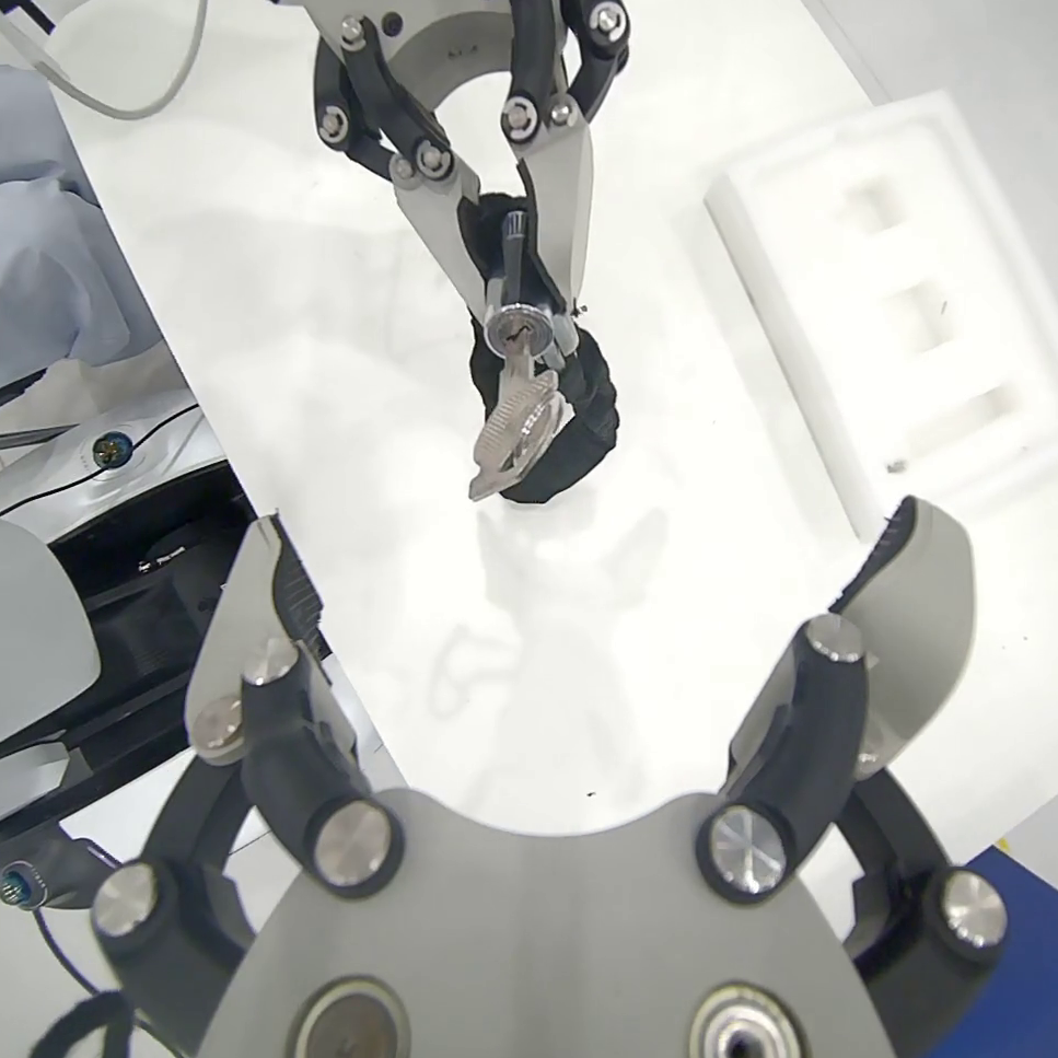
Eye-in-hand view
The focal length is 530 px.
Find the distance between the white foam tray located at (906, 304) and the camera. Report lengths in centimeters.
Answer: The white foam tray located at (906, 304) sits about 38.8 centimeters away.
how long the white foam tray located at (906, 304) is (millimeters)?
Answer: Around 317 millimeters, longest side.
